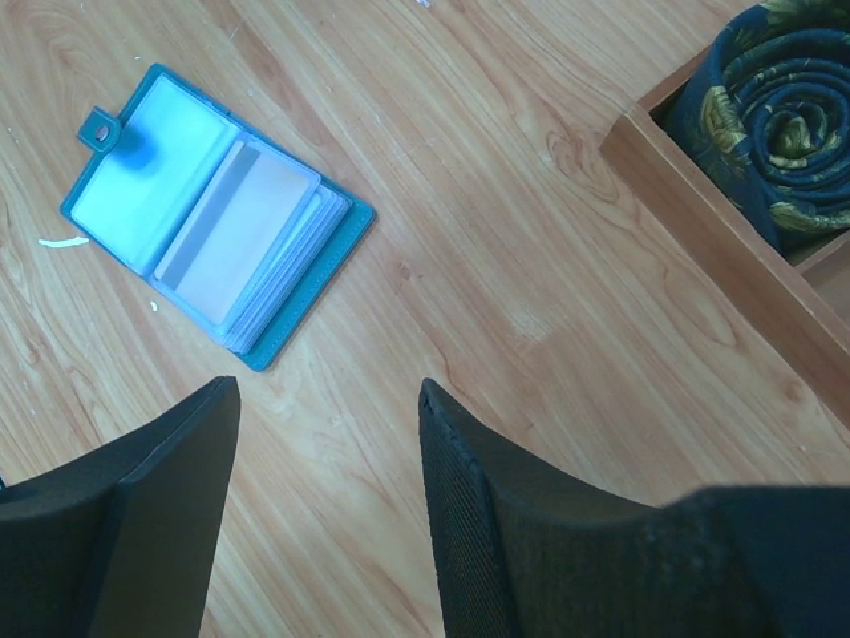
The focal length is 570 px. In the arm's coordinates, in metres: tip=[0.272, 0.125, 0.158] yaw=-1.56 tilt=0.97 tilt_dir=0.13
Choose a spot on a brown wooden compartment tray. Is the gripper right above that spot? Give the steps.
Brown wooden compartment tray: at (833, 324)
Spot straight below the gripper: (385, 381)
Gap right in the image ≈ 0.173 m
Gap up in the image ≈ 0.022 m
Image right, in the arm's axes = (cos(yaw), sin(yaw)) = (cos(-1.56), sin(-1.56)) = (0.011, -1.000)
Image up, in the arm's axes = (-sin(yaw), cos(yaw)) = (1.000, 0.011)
Move = gap right × image right + gap up × image up = 0.173 × (0.011, -1.000) + 0.022 × (1.000, 0.011) = (0.024, -0.173) m
Target = tip + move = (0.272, 0.125) + (0.024, -0.173) = (0.296, -0.048) m
Distance to move = √(0.024² + (-0.173)²) = 0.175 m
Lined up (within 0.02 m)? 0.175 ≥ 0.02, so no
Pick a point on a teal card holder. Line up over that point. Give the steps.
Teal card holder: at (102, 129)
Spot straight below the gripper: (385, 381)
Gap right in the image ≈ -0.146 m
Gap up in the image ≈ 0.133 m
Image right, in the arm's axes = (cos(yaw), sin(yaw)) = (cos(-1.56), sin(-1.56)) = (0.011, -1.000)
Image up, in the arm's axes = (-sin(yaw), cos(yaw)) = (1.000, 0.011)
Move = gap right × image right + gap up × image up = -0.146 × (0.011, -1.000) + 0.133 × (1.000, 0.011) = (0.131, 0.147) m
Target = tip + move = (0.272, 0.125) + (0.131, 0.147) = (0.403, 0.272) m
Distance to move = √(0.131² + 0.147²) = 0.197 m
Lined up already (within 0.02 m)? 0.197 ≥ 0.02, so no
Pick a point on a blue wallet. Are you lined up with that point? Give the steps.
Blue wallet: at (145, 202)
Spot straight below the gripper: (385, 381)
Gap right in the image ≈ -0.131 m
Gap up in the image ≈ 0.097 m
Image right, in the arm's axes = (cos(yaw), sin(yaw)) = (cos(-1.56), sin(-1.56)) = (0.011, -1.000)
Image up, in the arm's axes = (-sin(yaw), cos(yaw)) = (1.000, 0.011)
Move = gap right × image right + gap up × image up = -0.131 × (0.011, -1.000) + 0.097 × (1.000, 0.011) = (0.096, 0.132) m
Target = tip + move = (0.272, 0.125) + (0.096, 0.132) = (0.368, 0.257) m
Distance to move = √(0.096² + 0.132²) = 0.163 m
Lined up (within 0.02 m)? 0.163 ≥ 0.02, so no
